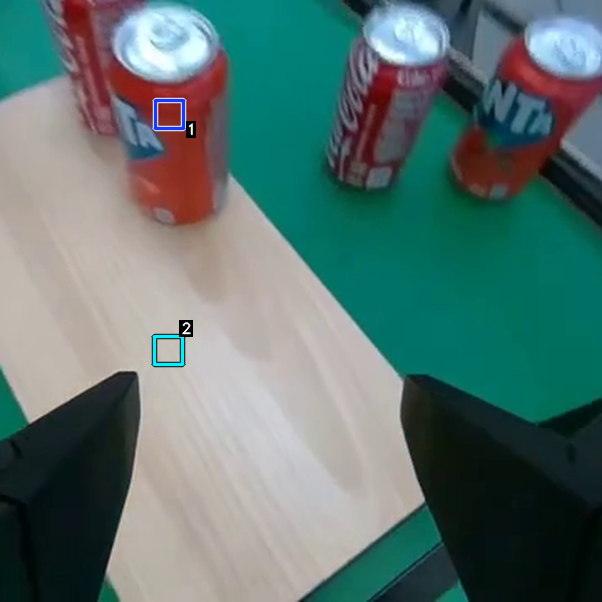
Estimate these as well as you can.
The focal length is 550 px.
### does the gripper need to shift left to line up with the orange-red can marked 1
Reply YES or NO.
YES.

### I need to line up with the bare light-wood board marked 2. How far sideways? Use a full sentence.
The left/right displacement of the bare light-wood board marked 2 relative to the tool tip is 46 mm left.

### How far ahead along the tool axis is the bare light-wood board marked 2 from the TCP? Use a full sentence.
The approach-axis offset between the TCP and the bare light-wood board marked 2 is 207 mm.

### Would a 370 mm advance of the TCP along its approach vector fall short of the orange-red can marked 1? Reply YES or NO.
NO.

